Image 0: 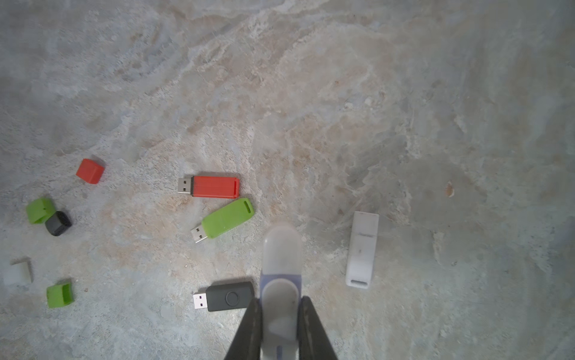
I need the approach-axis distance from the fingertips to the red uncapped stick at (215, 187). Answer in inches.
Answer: ~3.8 inches
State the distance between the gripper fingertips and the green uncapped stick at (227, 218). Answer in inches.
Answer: ~3.7 inches
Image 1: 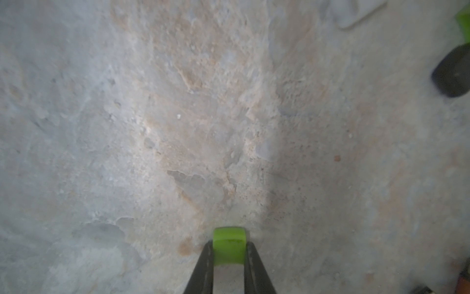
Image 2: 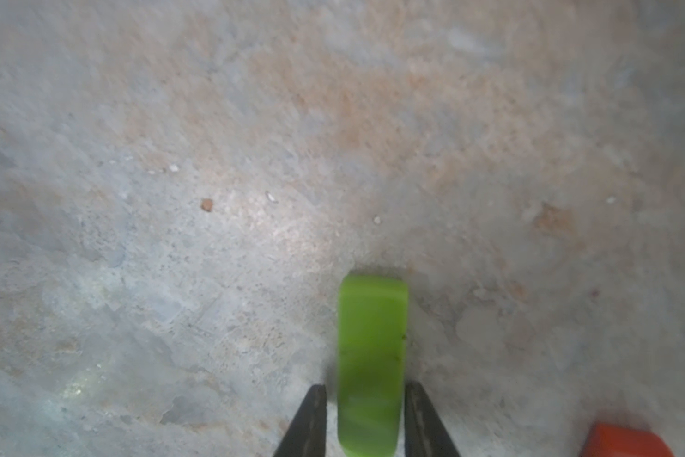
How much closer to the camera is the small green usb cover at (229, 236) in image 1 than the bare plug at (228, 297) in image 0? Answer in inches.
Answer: 3.3 inches
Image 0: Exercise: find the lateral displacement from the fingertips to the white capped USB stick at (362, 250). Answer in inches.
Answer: right 2.6 inches
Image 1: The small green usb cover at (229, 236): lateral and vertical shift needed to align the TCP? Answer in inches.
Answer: right 0.0 inches; up 0.5 inches
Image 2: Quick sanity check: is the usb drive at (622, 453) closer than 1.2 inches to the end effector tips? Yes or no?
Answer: no
